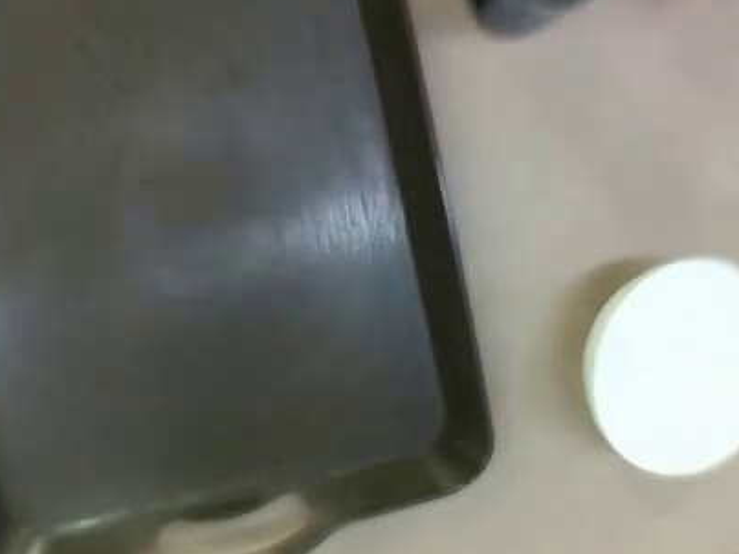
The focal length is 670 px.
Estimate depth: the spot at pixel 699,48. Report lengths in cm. Approximately 34.4 centimeters
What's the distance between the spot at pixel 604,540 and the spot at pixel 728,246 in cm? Approximately 19.3 centimeters
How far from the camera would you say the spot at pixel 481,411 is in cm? Approximately 31.9 centimeters
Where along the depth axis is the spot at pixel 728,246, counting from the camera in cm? Approximately 35.5 centimeters
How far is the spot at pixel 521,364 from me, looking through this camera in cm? Approximately 34.4 centimeters
